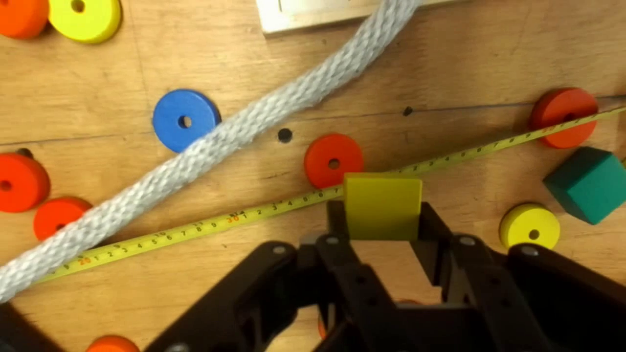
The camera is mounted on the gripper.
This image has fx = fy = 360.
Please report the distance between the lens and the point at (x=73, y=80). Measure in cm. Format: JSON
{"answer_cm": 21.0}
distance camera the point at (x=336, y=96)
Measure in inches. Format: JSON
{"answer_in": 8.6}
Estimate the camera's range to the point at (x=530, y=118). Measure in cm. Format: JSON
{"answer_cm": 22.6}
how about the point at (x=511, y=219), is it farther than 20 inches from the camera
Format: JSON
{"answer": false}
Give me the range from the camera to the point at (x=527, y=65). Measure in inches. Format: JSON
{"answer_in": 8.6}
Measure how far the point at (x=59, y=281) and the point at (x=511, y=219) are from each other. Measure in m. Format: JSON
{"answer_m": 0.304}
